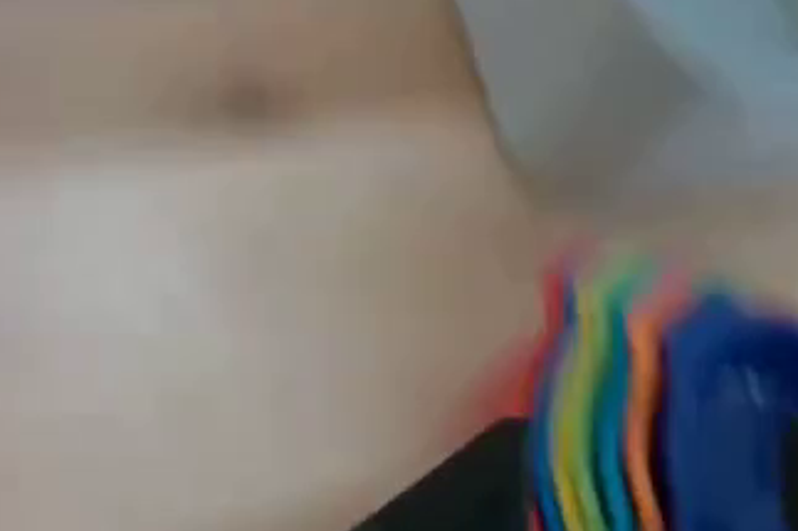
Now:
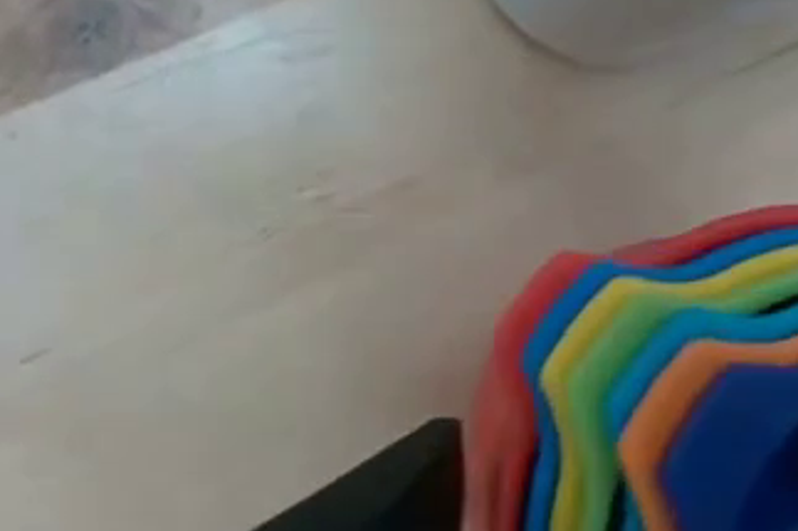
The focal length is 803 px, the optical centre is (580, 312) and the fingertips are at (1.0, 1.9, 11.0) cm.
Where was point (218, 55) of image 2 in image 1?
[330, 143]
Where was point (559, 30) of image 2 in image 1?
[549, 163]
